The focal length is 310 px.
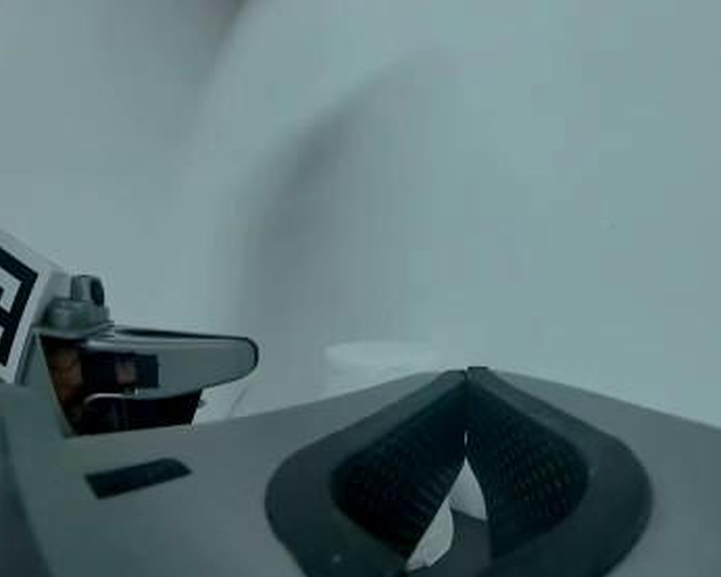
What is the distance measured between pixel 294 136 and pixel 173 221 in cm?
57.7

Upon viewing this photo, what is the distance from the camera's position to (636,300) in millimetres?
100

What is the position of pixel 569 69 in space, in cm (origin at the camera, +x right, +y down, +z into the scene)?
(10.9, -11.9, 11.8)

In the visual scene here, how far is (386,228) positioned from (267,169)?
0.243 metres

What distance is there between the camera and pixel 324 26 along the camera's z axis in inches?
14.11

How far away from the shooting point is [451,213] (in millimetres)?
178

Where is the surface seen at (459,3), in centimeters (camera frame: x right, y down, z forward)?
(6.5, -23.2, 18.3)

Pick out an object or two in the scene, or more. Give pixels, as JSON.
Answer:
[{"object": "roll", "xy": [382, 359]}]

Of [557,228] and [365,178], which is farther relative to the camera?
[365,178]

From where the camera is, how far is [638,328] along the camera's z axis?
0.099 meters

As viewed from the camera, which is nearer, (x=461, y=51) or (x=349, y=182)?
(x=461, y=51)

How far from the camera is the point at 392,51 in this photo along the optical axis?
0.238m

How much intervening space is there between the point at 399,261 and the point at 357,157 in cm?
10.8

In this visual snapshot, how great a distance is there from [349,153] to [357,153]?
0.041 ft

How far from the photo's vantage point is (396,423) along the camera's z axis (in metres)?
0.079

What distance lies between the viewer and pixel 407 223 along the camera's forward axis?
8.04 inches

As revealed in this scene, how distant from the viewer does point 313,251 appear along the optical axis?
28.7 centimetres
